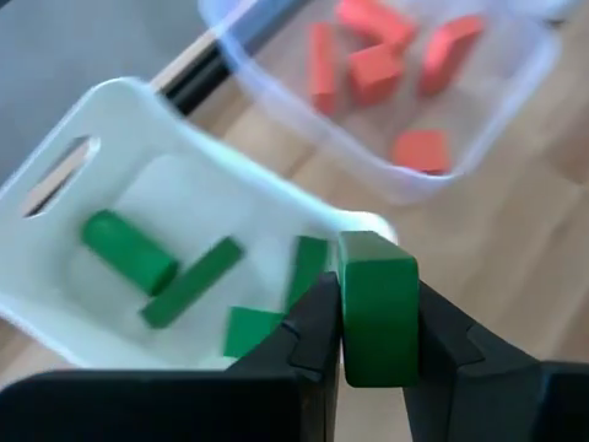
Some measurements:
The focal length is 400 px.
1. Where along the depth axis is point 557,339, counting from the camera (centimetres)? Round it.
Approximately 26 cm.
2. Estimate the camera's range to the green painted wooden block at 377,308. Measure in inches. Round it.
About 3 in from the camera.
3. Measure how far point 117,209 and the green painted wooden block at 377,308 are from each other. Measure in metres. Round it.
I get 0.27 m.
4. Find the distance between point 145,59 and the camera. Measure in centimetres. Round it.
Looks like 138 cm.
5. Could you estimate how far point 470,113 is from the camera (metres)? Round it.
The depth is 0.31 m.
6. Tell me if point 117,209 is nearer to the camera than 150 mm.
No.
